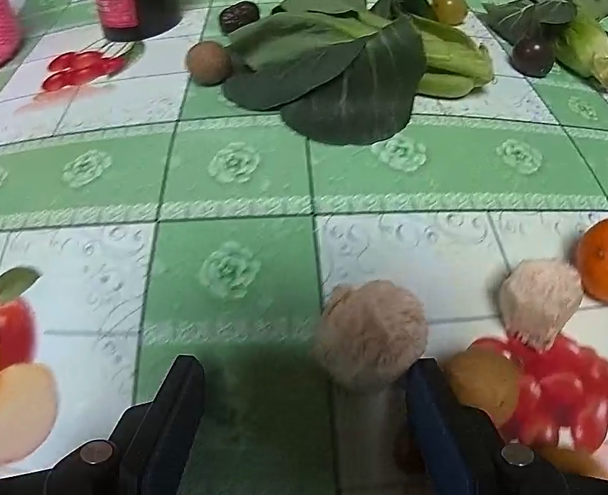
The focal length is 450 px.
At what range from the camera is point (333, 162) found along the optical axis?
17.9 centimetres

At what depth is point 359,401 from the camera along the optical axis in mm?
121

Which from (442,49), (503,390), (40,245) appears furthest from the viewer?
(442,49)

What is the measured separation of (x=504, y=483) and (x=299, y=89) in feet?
0.557

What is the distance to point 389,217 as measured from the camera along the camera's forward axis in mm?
162

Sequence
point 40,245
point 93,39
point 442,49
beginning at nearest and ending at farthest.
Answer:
point 40,245 < point 442,49 < point 93,39

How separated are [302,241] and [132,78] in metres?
0.149

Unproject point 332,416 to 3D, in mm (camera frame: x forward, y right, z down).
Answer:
(119, 8, 47)

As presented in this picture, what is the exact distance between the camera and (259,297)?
0.465 ft

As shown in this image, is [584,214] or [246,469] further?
[584,214]

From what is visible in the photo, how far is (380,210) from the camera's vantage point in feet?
0.538

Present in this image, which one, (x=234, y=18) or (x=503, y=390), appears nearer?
(x=503, y=390)

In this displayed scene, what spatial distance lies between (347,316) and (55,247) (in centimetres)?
11.5

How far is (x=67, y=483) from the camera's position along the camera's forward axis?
0.065 metres

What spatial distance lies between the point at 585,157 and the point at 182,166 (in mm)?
191

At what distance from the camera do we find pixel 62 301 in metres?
0.140

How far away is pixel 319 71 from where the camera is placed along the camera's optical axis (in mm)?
185

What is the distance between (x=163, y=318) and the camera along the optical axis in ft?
0.449

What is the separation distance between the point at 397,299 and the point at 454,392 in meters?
0.029

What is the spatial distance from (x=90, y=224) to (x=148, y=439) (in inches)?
4.16

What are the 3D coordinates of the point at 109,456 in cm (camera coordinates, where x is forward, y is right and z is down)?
(7.4, -3.8, 4.0)

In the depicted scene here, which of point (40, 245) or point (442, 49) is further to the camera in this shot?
point (442, 49)

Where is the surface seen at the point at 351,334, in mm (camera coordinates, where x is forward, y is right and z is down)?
(115, 12, 23)
